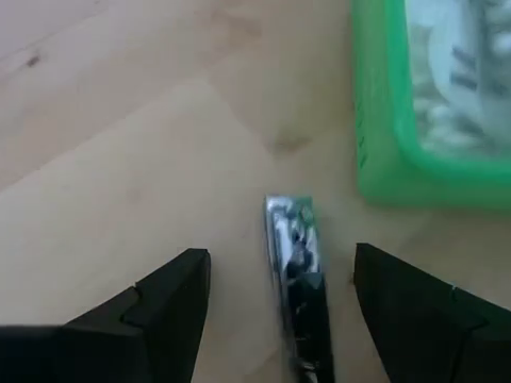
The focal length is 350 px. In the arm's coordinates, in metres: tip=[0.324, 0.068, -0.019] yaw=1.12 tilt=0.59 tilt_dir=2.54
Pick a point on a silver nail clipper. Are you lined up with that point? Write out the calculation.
Silver nail clipper: at (291, 219)
Going straight down, the gripper lands at: (279, 255)
Offset right in the picture ≈ 0.002 m
Offset up in the picture ≈ 0.011 m
Picture right, in the arm's axes = (cos(yaw), sin(yaw)) = (cos(1.12), sin(1.12)) = (0.436, 0.900)
Picture up, in the arm's axes = (-sin(yaw), cos(yaw)) = (-0.900, 0.436)
Move = offset right * picture right + offset up * picture up = 0.002 * (0.436, 0.900) + 0.011 * (-0.900, 0.436) = (-0.009, 0.007) m
Target = tip + move = (0.324, 0.068) + (-0.009, 0.007) = (0.315, 0.075) m
Length of the move = sqrt((-0.009)^2 + 0.007^2) = 0.011 m
Lined up (within 0.02 m)? 0.011 < 0.02, so yes
